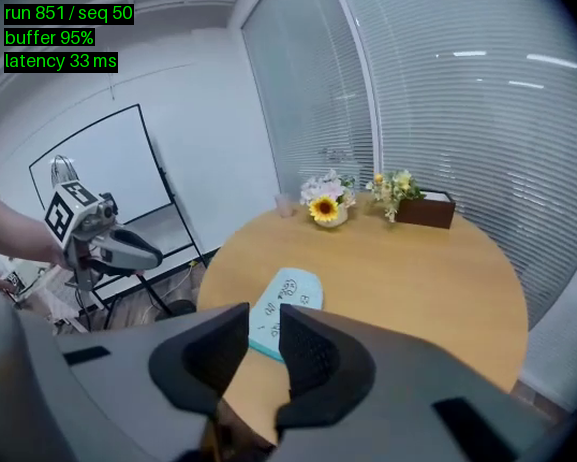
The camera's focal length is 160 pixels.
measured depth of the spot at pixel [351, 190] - 0.608 meters
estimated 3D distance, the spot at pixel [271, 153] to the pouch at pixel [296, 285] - 1.675 meters
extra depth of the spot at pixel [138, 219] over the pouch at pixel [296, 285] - 0.865 meters
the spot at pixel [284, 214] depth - 0.751 meters
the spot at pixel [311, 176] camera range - 1.350 meters
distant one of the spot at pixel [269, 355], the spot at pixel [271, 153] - the spot at pixel [271, 153]
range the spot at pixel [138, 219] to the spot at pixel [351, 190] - 1.784 meters
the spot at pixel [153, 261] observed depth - 0.187 meters
